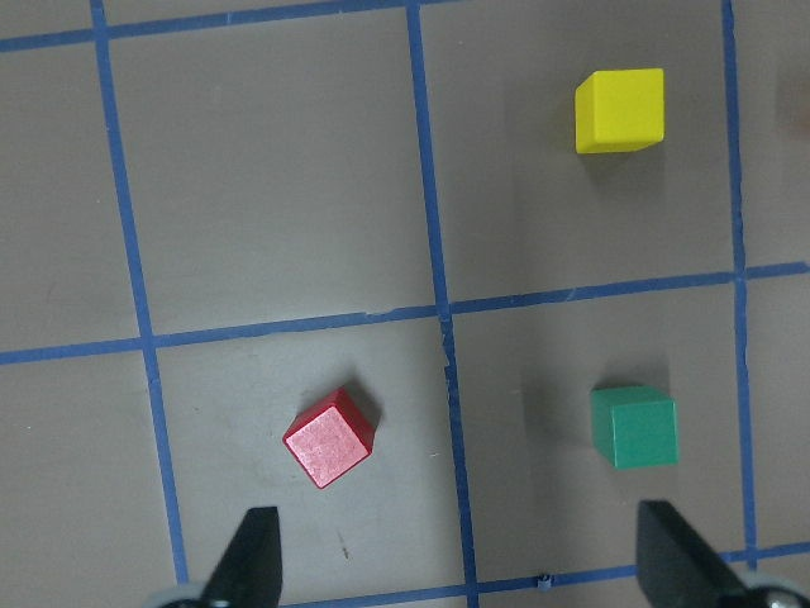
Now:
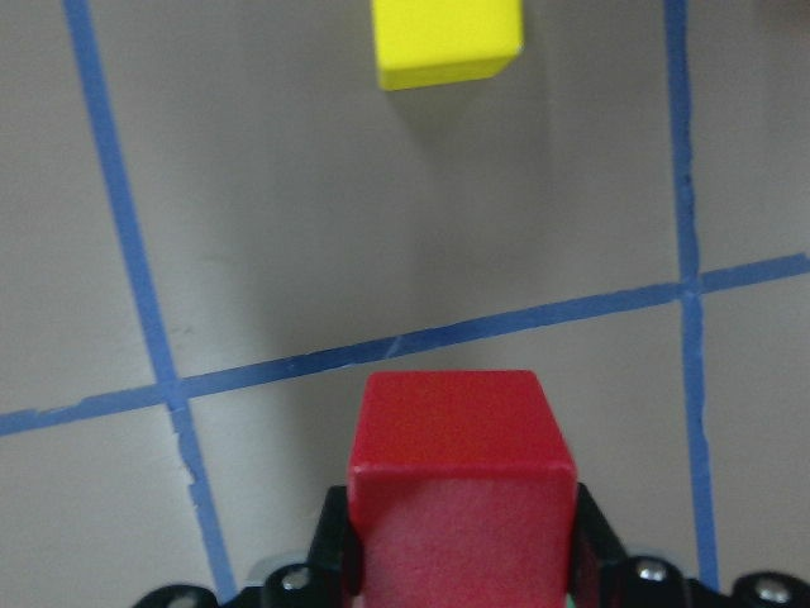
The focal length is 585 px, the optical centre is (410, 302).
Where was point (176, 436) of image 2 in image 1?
[443, 336]
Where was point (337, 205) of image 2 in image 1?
[549, 212]
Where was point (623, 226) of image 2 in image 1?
[703, 237]
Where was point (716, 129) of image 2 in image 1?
[756, 189]
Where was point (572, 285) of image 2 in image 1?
[674, 268]
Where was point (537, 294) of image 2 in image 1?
[654, 271]
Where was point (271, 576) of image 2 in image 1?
on the gripper
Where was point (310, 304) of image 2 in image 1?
[528, 266]
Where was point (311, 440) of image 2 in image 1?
[519, 345]
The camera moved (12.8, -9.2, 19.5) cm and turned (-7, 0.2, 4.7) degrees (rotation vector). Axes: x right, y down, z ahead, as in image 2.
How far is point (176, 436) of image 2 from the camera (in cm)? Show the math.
Same point in image 1: (443, 336)
Lens distortion: small
With the camera's turn undone = (443, 336) rotated by (7, -0.2, -4.7) degrees = (441, 262)
Disparity in x = 441 − 176 = 265 px
Pixels from centre = 441 − 410 = 31 px
Depth = (focal length × move right − pixels from centre × move ahead) ÷ disparity = (585 × 12.8 − 31 × 19.5) ÷ 265 = (7488 − 604.5) ÷ 265 = 6883.5 ÷ 265 = 26.0 cm
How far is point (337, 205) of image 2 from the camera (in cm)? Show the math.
Same point in image 1: (549, 212)
Lens distortion: small
With the camera's turn undone = (549, 212) rotated by (7, -0.2, -4.7) degrees = (540, 126)
Disparity in x = 540 − 337 = 203 px
Pixels from centre = 540 − 410 = 130 px
Depth = (focal length × move right − pixels from centre × move ahead) ÷ disparity = (585 × 12.8 − 130 × 19.5) ÷ 203 = (7488 − 2535) ÷ 203 = 4953 ÷ 203 = 24.4 cm
